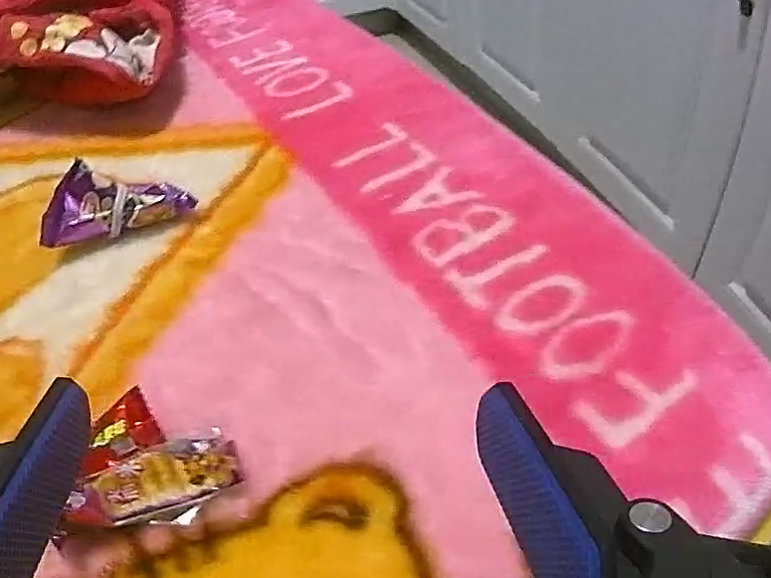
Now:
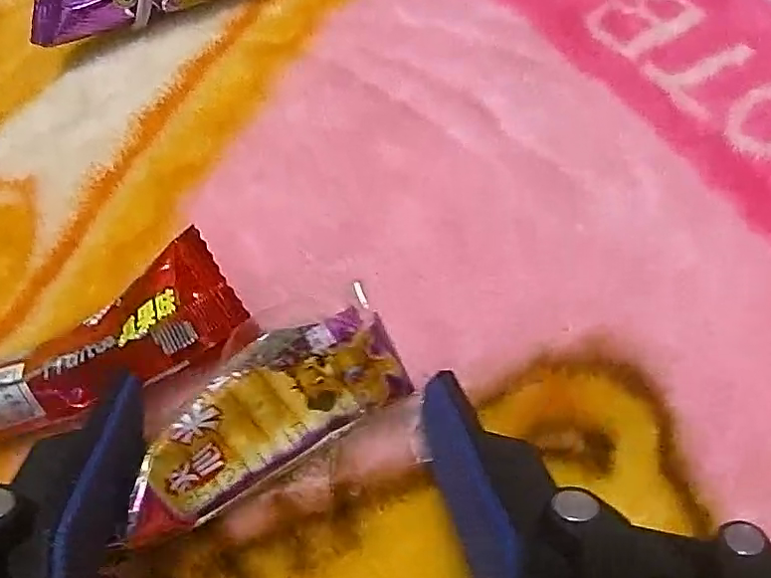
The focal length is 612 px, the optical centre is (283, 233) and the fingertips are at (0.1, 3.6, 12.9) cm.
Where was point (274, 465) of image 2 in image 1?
[167, 506]
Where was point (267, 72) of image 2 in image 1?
[192, 279]
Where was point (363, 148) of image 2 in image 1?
[243, 333]
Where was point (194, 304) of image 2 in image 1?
[135, 428]
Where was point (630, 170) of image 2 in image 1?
[411, 348]
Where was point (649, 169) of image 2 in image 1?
[425, 347]
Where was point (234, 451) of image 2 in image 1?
[145, 491]
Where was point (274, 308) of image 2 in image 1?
[178, 429]
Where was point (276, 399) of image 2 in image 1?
[172, 471]
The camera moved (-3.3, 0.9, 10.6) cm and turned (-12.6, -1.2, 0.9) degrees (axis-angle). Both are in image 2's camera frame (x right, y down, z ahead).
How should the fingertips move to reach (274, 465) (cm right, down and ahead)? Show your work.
In image 1: (167, 506)
Lens distortion: too large to triangulate
Depth: about 11.3 cm
Right of the camera: about -0.2 cm
Down from the camera: about 4.5 cm
Offset = (right, down, depth) - fingertips = (-0.2, 4.5, 11.3) - (0.1, 3.6, 12.9) = (-0.3, 0.9, -1.6) cm
Would the fingertips close on that exact spot? yes
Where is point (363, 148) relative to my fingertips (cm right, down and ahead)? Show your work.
In image 1: (243, 333)
Lens distortion: small
Corrected for the turn = (243, 333) rotated by (12.6, 1.2, -0.9) degrees = (257, 198)
Disparity in x = 257 - 363 = -106 px
Pixels from centre = 257 - 283 = -26 px
Depth = (focal length * move right - pixels from centre * move ahead) / disparity = (612 * (-3.3) - (-26) * 10.6) / (-106) = (-2019.6 - (-275.6)) / (-106) = -1744 / (-106) = 16.5 cm
Right of the camera = (x - centre x) * depth / focal length = (363 - 283) * 16.5 / 612 = 2.2 cm
Down from the camera = (y - centre y) * depth / focal length = (148 - 233) * 16.5 / 612 = -2.3 cm
Offset = (right, down, depth) - fingertips = (2.2, -2.3, 16.5) - (0.1, 3.6, 12.9) = (2.1, -5.9, 3.6) cm
Would the fingertips close on that exact spot? no
